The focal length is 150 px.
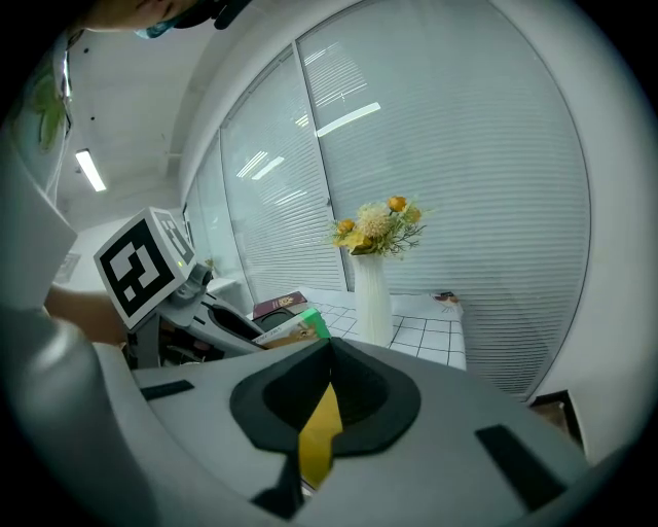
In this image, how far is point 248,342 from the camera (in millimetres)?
133

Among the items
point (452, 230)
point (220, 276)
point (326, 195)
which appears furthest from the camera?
point (220, 276)

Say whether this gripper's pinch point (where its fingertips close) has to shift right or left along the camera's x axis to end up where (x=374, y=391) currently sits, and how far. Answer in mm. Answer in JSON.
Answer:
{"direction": "right", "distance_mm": 26}

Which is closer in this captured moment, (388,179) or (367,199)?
(388,179)

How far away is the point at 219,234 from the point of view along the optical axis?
153.1cm

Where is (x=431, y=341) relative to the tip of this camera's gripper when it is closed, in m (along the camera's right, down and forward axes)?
(0.254, 0.141, 0.210)

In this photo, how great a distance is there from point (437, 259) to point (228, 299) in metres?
2.200

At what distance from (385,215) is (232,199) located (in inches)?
55.53

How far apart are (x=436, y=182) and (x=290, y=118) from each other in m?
0.831

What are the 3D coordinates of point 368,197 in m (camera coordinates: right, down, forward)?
(0.155, -0.263, 0.595)

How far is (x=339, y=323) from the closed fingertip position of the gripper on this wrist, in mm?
412

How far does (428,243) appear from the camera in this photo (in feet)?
1.684

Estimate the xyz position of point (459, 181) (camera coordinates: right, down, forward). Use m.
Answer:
(0.434, -0.270, 0.400)

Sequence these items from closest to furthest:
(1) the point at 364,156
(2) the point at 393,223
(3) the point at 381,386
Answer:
(3) the point at 381,386 → (2) the point at 393,223 → (1) the point at 364,156

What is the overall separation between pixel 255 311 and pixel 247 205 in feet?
2.865

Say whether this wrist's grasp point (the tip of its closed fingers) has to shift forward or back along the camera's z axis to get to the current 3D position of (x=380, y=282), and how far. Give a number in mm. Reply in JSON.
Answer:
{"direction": "forward", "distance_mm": 219}

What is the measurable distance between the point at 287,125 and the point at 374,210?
86.3cm

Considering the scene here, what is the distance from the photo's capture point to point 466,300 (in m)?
0.471

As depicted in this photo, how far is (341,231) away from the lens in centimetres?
34.9

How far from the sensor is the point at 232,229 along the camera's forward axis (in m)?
1.304

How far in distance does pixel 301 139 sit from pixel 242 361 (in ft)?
3.041

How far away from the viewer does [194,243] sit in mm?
2466

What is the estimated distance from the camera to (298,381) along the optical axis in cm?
6.4

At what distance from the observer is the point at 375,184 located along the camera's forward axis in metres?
0.566

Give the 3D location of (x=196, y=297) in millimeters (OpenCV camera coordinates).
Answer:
(-131, 36, 124)

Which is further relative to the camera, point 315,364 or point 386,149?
point 386,149
